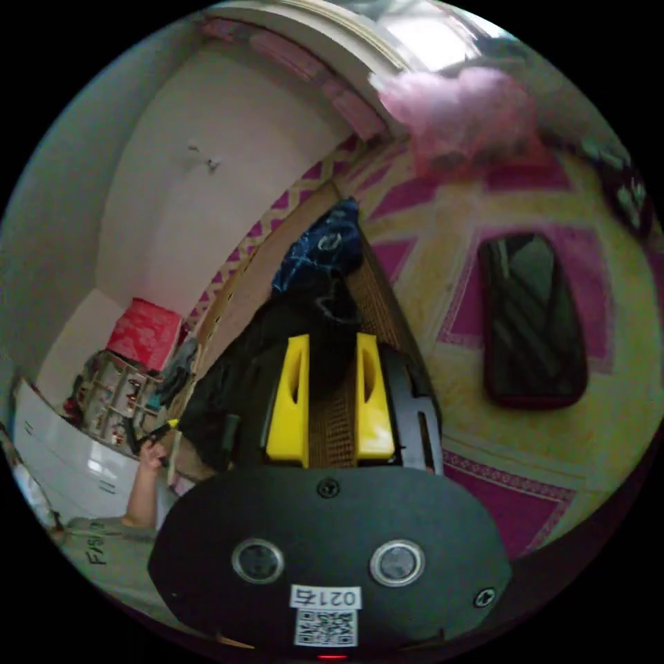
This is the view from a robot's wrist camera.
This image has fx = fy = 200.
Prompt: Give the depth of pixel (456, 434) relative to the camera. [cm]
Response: Close to 14.9 cm.

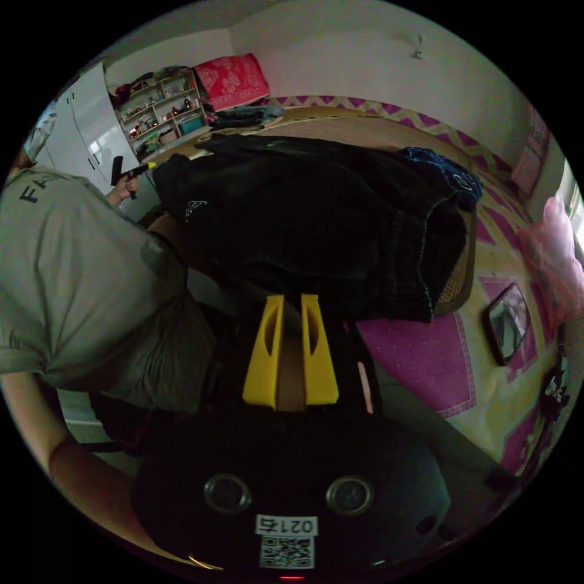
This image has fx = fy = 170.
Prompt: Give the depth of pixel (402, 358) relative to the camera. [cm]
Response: Close to 17.6 cm.

